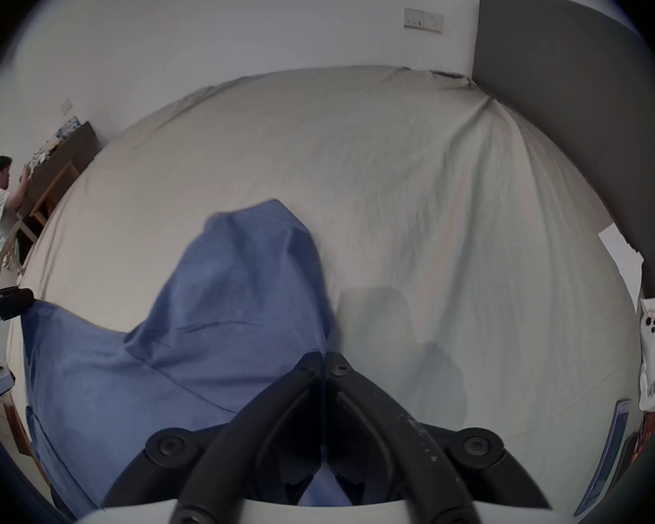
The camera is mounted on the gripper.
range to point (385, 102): 37.8 centimetres
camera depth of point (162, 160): 34.7 centimetres
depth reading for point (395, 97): 40.3 centimetres
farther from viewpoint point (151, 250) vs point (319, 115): Point (319, 115)
